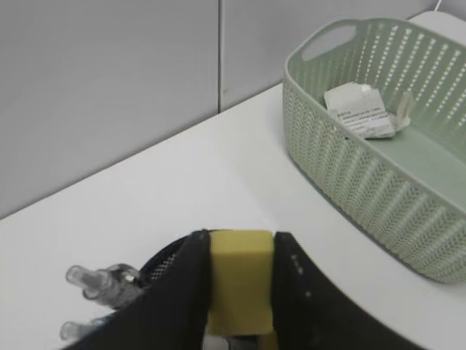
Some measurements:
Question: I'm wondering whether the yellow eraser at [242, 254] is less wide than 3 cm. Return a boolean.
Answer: True

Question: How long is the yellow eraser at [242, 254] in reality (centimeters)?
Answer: About 3.4 cm

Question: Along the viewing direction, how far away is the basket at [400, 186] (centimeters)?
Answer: About 21.2 cm

